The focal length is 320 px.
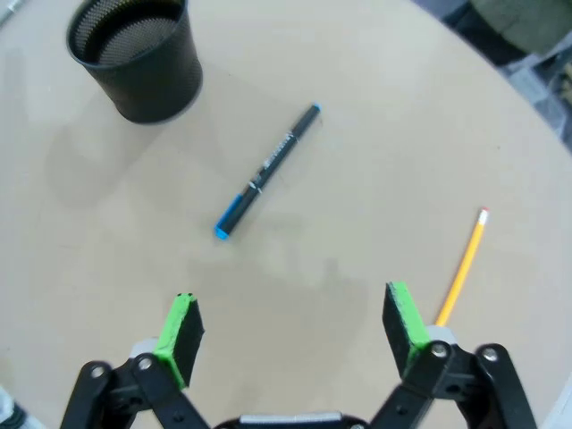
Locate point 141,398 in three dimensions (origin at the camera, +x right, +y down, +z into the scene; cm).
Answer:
(-4.6, 5.6, 8.4)

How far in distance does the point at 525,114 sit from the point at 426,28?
157mm

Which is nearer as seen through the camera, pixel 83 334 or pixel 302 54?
pixel 83 334

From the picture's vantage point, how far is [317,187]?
254mm

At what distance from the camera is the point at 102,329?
0.221 m

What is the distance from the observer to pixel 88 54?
169mm

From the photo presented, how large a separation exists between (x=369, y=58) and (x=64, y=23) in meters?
0.316

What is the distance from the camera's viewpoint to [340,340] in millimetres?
248

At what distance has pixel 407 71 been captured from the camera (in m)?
0.276

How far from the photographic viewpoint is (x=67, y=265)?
220mm

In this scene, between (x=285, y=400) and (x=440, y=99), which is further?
(x=440, y=99)

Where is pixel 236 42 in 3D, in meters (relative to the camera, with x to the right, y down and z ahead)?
(-0.045, -0.159, 0.255)

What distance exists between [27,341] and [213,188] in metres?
0.224

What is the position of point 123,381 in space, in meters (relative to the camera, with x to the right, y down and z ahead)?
(-0.051, 0.050, 0.084)

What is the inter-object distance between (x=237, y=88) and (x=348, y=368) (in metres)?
0.250

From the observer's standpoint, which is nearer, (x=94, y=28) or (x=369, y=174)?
(x=94, y=28)

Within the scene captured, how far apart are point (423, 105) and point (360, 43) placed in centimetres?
8.4

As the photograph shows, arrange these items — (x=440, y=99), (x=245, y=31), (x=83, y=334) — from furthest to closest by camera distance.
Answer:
(x=440, y=99), (x=245, y=31), (x=83, y=334)

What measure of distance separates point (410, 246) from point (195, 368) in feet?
0.667

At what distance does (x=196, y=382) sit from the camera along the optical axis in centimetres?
22.9

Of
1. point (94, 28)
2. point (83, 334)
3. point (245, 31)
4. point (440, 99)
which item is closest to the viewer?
point (94, 28)

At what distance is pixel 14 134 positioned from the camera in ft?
0.717

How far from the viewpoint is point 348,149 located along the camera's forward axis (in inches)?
10.24
